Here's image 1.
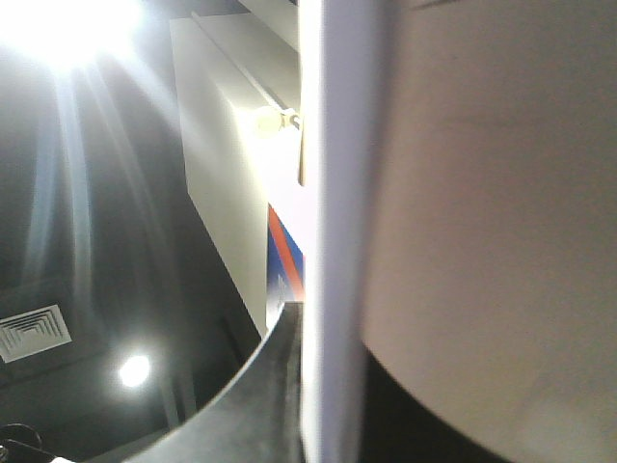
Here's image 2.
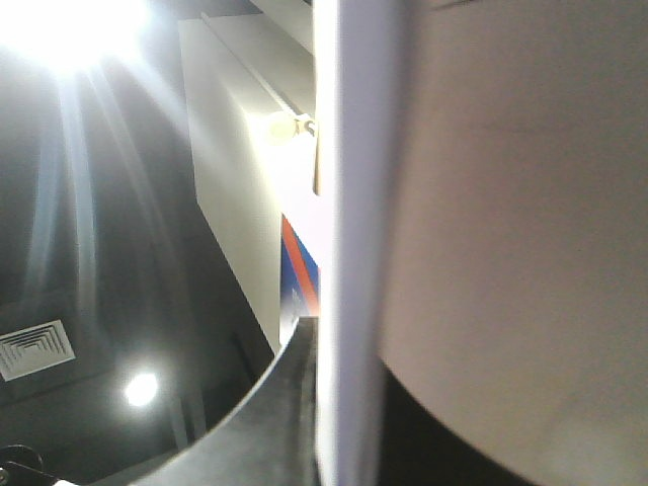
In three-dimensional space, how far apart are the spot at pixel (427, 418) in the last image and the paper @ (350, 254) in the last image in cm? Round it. Just about 3cm.
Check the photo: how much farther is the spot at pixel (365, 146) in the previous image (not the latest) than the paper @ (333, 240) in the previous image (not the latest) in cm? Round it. Roughly 4cm.
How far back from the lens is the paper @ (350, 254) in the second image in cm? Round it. Somewhere near 6cm.
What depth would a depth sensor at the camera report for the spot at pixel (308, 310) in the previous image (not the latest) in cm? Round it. The spot at pixel (308, 310) in the previous image (not the latest) sits about 10cm away.
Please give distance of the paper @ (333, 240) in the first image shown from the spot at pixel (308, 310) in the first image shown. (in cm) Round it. Estimated: 3cm.
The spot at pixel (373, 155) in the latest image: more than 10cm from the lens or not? no
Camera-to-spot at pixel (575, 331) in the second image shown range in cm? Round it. It's 28cm away.
